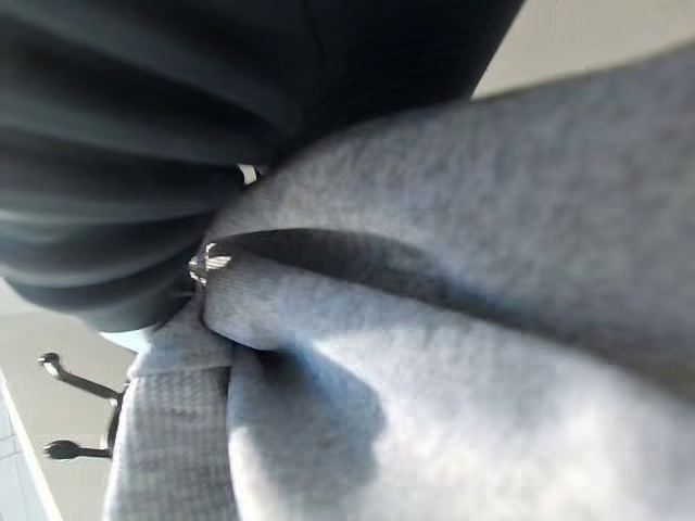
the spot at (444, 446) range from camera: 6.0 cm
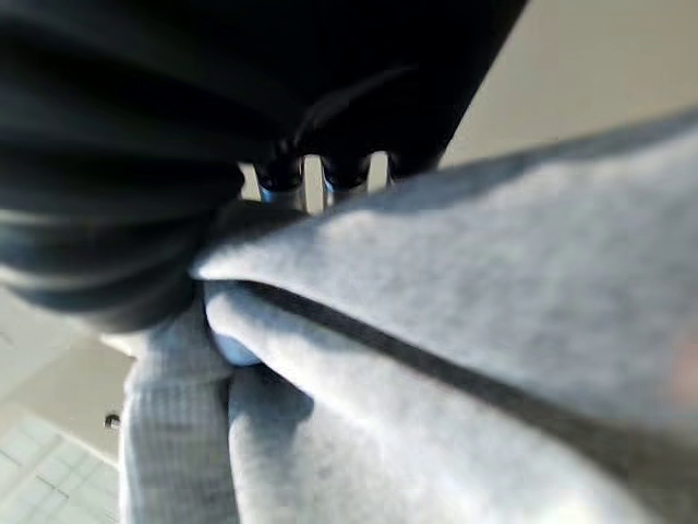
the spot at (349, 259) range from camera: 6.3 cm
